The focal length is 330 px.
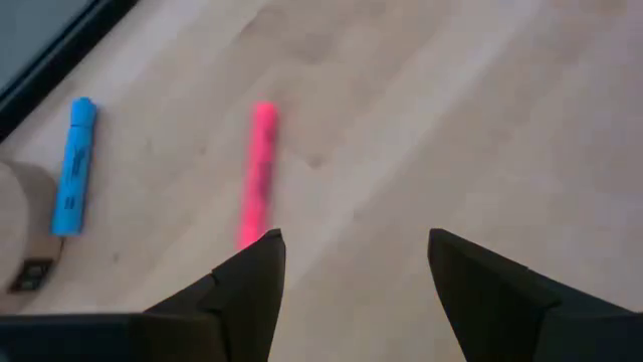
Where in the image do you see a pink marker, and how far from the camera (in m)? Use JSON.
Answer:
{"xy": [255, 176], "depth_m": 0.265}

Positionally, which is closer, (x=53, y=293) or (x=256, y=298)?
(x=256, y=298)

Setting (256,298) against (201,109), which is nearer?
(256,298)

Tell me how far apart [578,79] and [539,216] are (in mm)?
112

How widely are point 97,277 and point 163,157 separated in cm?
11.1

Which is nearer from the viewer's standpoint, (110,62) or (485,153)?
(485,153)

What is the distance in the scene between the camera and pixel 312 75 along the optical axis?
280mm

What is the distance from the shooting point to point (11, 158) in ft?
0.998

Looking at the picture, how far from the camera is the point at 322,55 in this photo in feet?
0.929

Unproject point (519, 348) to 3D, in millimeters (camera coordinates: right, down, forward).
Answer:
(39, 33, 64)

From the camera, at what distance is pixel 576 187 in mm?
229

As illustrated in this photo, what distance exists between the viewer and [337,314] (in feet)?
0.768

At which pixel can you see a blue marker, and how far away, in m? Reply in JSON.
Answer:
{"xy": [73, 165], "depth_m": 0.278}

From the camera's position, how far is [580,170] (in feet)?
0.760

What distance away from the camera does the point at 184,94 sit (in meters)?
0.294

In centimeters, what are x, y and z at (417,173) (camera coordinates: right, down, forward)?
(7.1, -0.8, 24.8)

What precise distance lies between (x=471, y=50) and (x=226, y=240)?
25.1cm

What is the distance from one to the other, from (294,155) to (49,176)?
0.729 ft

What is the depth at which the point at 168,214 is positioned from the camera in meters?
0.270
